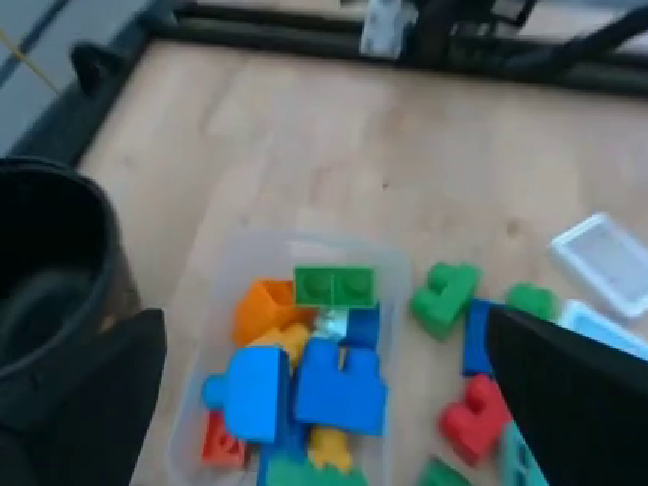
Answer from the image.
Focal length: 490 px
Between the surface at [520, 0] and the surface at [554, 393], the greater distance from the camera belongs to the surface at [520, 0].
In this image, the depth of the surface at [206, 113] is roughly 57.1 cm.
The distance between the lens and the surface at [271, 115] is 57.4 cm.
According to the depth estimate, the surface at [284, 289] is 38.8 cm from the camera.
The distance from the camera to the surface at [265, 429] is 32.2 cm.
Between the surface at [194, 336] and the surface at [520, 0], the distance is 37.7 cm.
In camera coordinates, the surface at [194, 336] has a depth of 42.1 cm.
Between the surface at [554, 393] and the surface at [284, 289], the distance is 30.9 cm.
